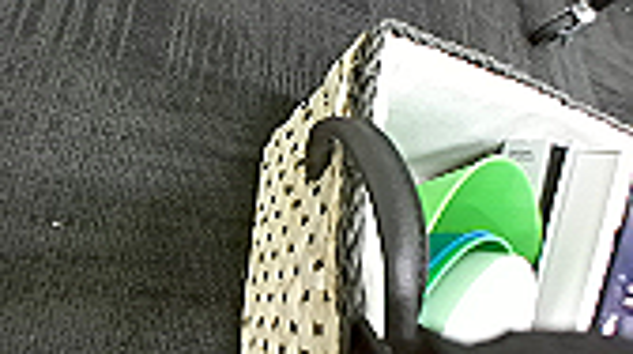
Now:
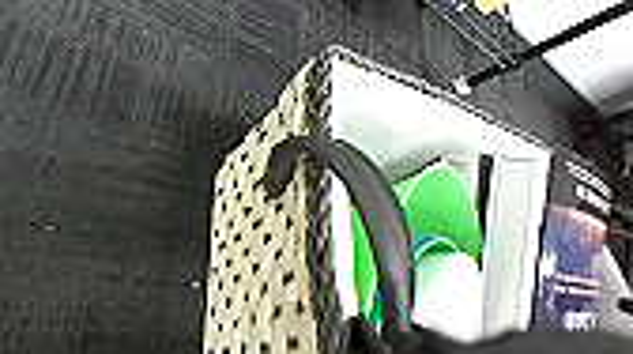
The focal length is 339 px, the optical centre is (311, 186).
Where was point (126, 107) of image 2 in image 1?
[157, 49]
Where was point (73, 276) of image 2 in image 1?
[96, 295]
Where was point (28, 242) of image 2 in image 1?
[25, 246]
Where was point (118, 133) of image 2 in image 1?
[149, 84]
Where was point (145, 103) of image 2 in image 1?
[183, 44]
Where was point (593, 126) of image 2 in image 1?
out of view
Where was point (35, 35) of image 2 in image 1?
out of view
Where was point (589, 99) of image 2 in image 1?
out of view
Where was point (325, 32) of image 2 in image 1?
out of view
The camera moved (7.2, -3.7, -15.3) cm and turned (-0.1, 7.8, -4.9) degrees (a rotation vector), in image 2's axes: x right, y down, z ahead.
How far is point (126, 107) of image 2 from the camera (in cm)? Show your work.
In image 1: (157, 49)
Lens distortion: small
Without the rotation = (157, 49) rotated by (0.1, -7.8, 4.9) degrees = (111, 23)
Disparity in y = 23 - 107 = -84 px
Pixels from centre = 23 - 186 = -163 px
Depth = (focal length · move down - pixels from centre · move ahead) / disparity = (339 · (-3.7) - (-163) · (-15.3)) / (-84) = (-1254.3 - 2493.9) / (-84) = -3748.2 / (-84) = 44.6 cm
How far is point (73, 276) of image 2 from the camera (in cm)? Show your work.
In image 1: (96, 295)
Lens distortion: small
Without the rotation = (96, 295) rotated by (0.1, -7.8, 4.9) degrees = (15, 283)
Disparity in x = 15 - 73 = -58 px
Pixels from centre = 15 - 311 = -296 px
Depth = (focal length · move right - pixels from centre · move ahead) / disparity = (339 · 7.2 - (-296) · (-15.3)) / (-58) = (2440.8 - 4528.8) / (-58) = -2088 / (-58) = 36.0 cm
